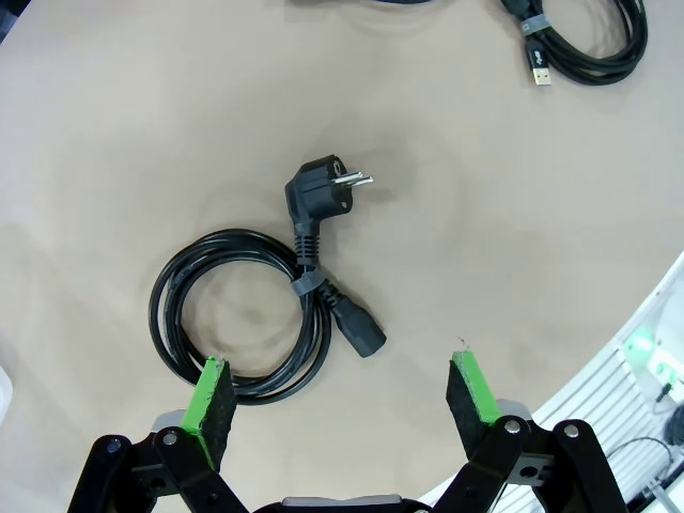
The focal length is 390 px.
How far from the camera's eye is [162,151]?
248 millimetres

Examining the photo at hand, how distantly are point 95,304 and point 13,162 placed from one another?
155 mm

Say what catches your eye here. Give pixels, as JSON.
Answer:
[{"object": "power cord coil", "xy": [241, 322]}]

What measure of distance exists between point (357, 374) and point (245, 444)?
4.66 inches

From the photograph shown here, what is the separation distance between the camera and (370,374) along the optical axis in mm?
285

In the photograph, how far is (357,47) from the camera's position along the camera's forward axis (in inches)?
9.22

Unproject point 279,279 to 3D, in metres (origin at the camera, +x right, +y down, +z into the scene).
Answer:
(-0.043, 0.011, 0.268)

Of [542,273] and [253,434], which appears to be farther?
[253,434]

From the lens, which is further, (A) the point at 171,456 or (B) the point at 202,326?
(B) the point at 202,326

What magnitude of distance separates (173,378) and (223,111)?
0.689ft

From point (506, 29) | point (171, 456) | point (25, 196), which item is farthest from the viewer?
point (25, 196)

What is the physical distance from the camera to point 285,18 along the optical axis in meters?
0.229

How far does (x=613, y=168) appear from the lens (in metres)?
0.250

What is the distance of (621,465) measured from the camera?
0.497 m

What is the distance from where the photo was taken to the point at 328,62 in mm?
237

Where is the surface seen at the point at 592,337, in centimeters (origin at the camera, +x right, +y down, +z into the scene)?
(21.7, 6.3, 28.1)

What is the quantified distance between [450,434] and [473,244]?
162 mm

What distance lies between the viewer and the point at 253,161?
251 millimetres
